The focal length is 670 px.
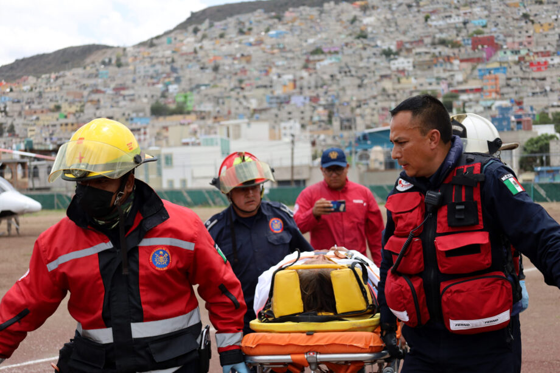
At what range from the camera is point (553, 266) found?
10.00 ft

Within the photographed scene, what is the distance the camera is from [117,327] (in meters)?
3.40

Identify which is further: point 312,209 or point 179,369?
point 312,209

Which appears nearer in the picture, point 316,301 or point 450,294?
point 450,294

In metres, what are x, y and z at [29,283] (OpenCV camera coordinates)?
(-1.33, 0.52, 3.55)

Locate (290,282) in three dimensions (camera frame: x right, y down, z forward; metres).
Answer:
(0.07, 0.62, 4.33)

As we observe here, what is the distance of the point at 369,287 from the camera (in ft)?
15.2

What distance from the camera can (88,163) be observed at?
3.43 meters

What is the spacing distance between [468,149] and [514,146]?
0.69m

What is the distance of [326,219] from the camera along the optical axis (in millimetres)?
7223

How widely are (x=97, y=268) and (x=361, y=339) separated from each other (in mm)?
1547

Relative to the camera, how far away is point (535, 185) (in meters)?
34.9

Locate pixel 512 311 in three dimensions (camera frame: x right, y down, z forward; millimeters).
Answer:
(1211, 650, 3471)

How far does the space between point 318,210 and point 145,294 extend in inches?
140

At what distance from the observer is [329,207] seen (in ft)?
22.4

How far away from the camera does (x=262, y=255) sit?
5.44 m

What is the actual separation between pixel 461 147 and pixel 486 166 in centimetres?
19

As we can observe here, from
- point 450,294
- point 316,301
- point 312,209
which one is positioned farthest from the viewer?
point 312,209

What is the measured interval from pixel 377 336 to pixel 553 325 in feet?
17.1

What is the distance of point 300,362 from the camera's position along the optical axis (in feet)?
12.6

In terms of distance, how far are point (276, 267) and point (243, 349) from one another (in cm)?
103

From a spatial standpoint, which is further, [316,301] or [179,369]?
[316,301]

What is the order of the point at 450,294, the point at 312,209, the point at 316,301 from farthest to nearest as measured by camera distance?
the point at 312,209 > the point at 316,301 > the point at 450,294
